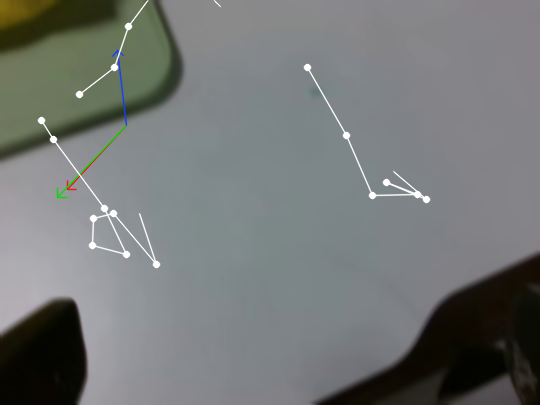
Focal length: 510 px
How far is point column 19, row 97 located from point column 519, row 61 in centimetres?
Around 33 cm.
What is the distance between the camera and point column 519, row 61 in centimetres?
Around 35 cm.
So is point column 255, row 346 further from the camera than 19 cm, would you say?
Yep.
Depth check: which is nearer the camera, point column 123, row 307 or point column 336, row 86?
Point column 123, row 307.
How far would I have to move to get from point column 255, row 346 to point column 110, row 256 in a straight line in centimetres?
Around 10 cm.
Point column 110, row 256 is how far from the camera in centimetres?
Around 30 cm.
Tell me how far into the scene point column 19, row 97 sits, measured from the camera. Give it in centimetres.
Around 33 cm.
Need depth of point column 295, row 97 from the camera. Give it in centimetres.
Around 34 cm.
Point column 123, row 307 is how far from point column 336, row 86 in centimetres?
Around 19 cm.
